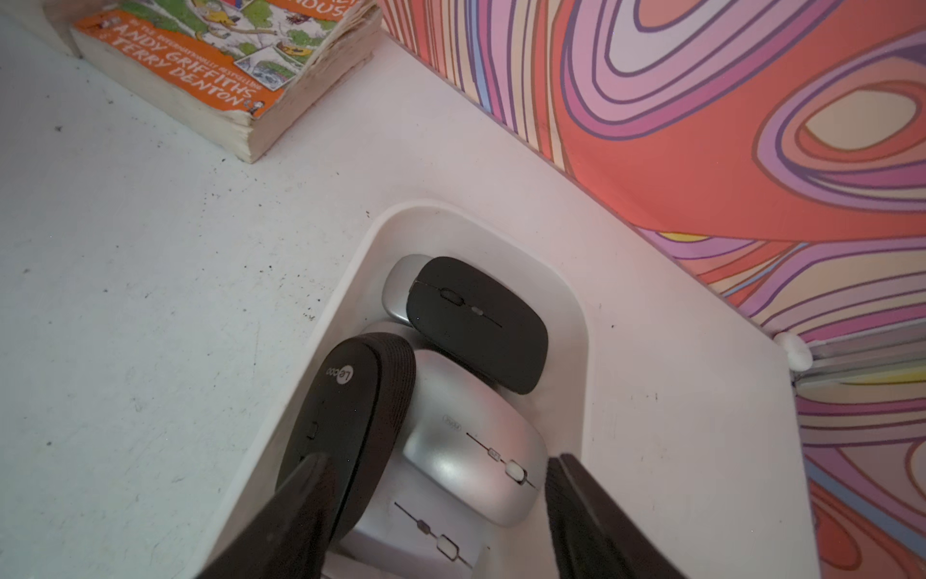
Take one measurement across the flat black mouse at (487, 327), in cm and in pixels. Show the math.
Physical size ~ 12.9 cm
Opposite edges: (395, 265), (544, 366)
Size in the image = sqrt((544 - 395)**2 + (366 - 265)**2) = 180 px
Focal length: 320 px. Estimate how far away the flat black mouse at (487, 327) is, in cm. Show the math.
Distance = focal length * physical size / size in the image = 320 * 12.9 / 180 = 22.9 cm
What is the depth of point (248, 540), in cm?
6.4
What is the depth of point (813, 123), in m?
0.300
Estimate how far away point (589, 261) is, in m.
0.352
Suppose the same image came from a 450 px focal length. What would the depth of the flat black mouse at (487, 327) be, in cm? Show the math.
Distance = focal length * physical size / size in the image = 450 * 12.9 / 180 = 32.2 cm
